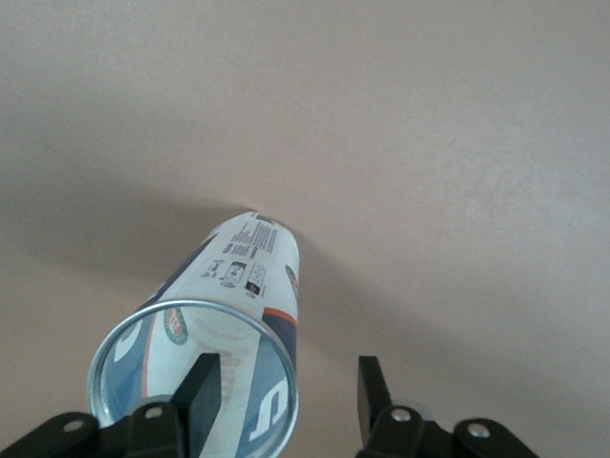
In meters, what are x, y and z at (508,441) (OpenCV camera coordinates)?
(0.051, 0.054, 0.103)

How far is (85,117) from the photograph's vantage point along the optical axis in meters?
0.327

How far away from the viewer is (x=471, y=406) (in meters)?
0.379

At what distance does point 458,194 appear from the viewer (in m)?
0.341

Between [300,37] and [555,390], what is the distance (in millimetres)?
381

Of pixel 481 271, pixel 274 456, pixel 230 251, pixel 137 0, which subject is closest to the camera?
pixel 274 456

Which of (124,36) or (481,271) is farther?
(481,271)

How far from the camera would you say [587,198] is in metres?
0.342

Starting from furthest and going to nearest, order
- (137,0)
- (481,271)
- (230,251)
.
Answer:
(481,271), (137,0), (230,251)

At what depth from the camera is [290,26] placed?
31.5 cm

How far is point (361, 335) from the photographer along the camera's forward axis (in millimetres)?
364

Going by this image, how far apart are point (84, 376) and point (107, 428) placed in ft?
0.970

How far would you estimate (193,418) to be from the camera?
126 millimetres

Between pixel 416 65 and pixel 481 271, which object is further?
pixel 481 271

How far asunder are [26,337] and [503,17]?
467mm

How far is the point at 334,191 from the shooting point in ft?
1.114

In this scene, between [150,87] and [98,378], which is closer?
[98,378]

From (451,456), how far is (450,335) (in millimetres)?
279

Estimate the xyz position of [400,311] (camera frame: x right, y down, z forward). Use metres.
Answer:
(0.083, 0.071, 0.360)

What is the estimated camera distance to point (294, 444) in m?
0.385

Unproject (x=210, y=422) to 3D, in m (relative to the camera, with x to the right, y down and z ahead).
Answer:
(-0.033, 0.068, 0.146)

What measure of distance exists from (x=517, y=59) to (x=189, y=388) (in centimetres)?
33.0

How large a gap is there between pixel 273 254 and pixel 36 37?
256 millimetres
